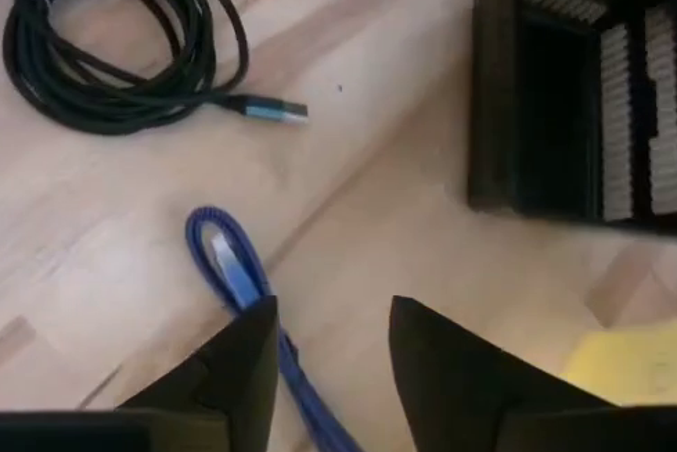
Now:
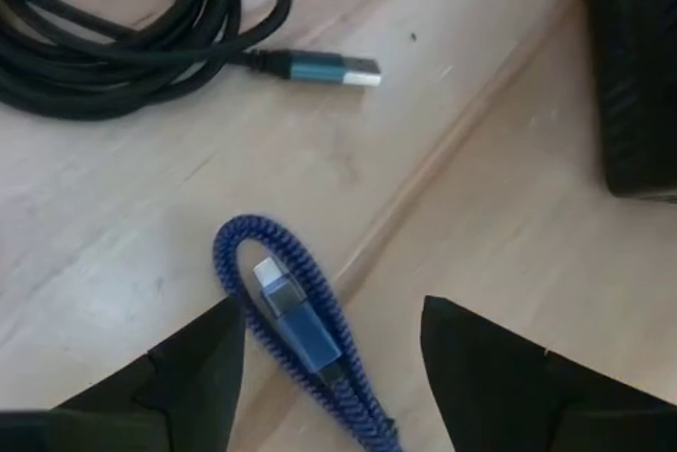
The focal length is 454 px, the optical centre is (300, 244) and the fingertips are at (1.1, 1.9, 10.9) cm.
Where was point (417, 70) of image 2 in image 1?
[340, 113]
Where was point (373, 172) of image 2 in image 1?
[299, 182]
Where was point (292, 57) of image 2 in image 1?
[248, 100]
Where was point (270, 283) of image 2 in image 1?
[221, 251]
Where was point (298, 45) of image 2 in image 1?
[254, 91]
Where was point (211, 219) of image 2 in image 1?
[184, 206]
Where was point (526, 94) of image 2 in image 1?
[416, 136]
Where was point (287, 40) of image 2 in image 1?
[246, 87]
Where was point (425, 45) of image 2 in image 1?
[348, 95]
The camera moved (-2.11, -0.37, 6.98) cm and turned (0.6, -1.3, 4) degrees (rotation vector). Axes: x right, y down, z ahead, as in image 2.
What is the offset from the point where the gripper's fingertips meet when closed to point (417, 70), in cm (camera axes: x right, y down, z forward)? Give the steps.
Same point in image 1: (340, 113)
Lens distortion: small
Without the rotation = (340, 113) rotated by (-0.6, 1.3, -4) degrees = (341, 115)
Shift in x = 341 - 417 = -76 px
Pixels from centre = 341 - 300 = 41 px
Depth = (focal length × move right - pixels from centre × move ahead) / shift = (454 × (-2.11) - 41 × 6.98) / (-76) = (-957.94 - 286.18) / (-76) = -1244.12 / (-76) = 16.4 cm
Right of the camera = (x - centre x) × depth / focal length = (417 - 300) × 16.4 / 454 = 4.2 cm
Down from the camera = (y - centre y) × depth / focal length = (70 - 244) × 16.4 / 454 = -6.3 cm
From the fingertips = (right, down, depth) - fingertips = (4.2, -6.3, 16.4) - (1.1, 1.9, 10.9) = (3.1, -8.2, 5.5) cm
Would closing now pinch that exact spot? no
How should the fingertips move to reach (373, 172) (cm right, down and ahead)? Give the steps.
Same point in image 1: (299, 182)
Lens distortion: small
Without the rotation = (299, 182) rotated by (-0.6, 1.3, -4) degrees = (305, 187)
Shift in x = 305 - 373 = -68 px
Pixels from centre = 305 - 300 = 5 px
Depth = (focal length × move right - pixels from centre × move ahead) / shift = (454 × (-2.11) - 5 × 6.98) / (-68) = (-957.94 - 34.9) / (-68) = -992.84 / (-68) = 14.6 cm
Right of the camera = (x - centre x) × depth / focal length = (373 - 300) × 14.6 / 454 = 2.3 cm
Down from the camera = (y - centre y) × depth / focal length = (172 - 244) × 14.6 / 454 = -2.3 cm
From the fingertips = (right, down, depth) - fingertips = (2.3, -2.3, 14.6) - (1.1, 1.9, 10.9) = (1.2, -4.2, 3.7) cm
Would closing now pinch that exact spot? no
